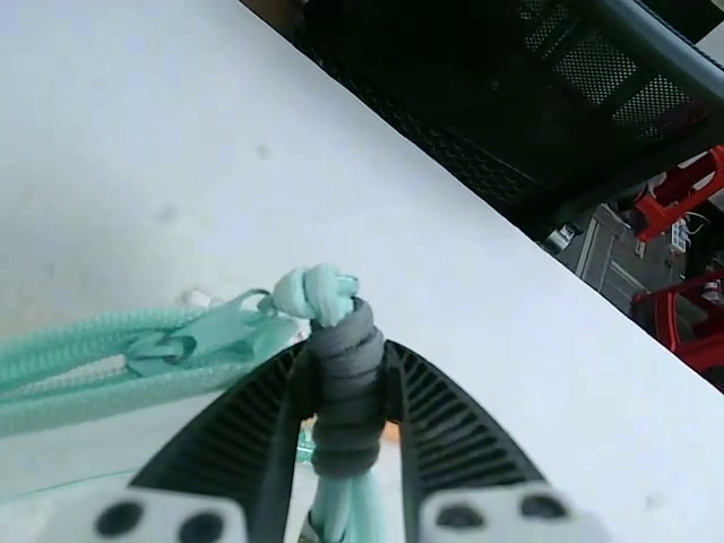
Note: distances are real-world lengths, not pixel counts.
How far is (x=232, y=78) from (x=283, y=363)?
0.35m

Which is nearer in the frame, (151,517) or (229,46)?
(151,517)

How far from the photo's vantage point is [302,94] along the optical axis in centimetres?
43.6

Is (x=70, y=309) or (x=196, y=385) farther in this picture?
(x=70, y=309)

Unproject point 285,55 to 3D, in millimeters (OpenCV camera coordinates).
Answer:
(-79, -188, 446)

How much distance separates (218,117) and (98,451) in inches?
9.66

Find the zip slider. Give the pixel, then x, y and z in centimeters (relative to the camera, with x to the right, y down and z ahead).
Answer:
[171, 345], at (-6.6, 2.4, 16.4)

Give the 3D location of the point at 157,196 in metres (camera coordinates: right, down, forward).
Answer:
(-0.146, -0.051, 0.342)

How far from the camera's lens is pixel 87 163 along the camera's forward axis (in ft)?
1.08

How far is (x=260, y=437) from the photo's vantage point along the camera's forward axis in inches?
3.83

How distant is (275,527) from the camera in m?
0.09

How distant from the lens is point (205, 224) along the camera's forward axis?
0.35 m

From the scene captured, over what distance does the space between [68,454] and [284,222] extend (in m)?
0.20

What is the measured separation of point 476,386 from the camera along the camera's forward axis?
39.2 centimetres

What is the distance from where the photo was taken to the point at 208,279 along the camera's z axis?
0.33 metres

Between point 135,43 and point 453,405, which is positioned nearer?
point 453,405

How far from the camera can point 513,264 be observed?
18.15 inches

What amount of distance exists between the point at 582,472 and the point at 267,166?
343mm
